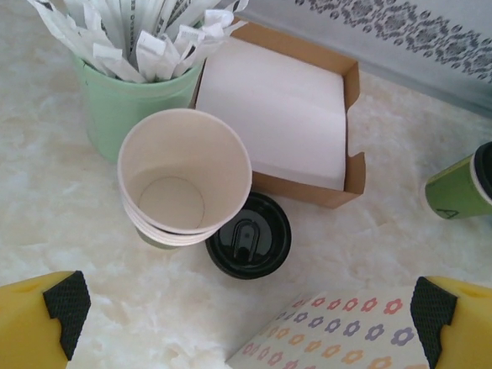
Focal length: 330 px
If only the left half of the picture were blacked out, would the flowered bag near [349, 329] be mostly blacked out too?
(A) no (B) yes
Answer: (A) no
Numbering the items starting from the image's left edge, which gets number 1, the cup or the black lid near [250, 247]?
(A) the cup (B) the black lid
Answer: (B) the black lid
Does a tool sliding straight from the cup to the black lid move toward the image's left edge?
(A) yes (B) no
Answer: (A) yes
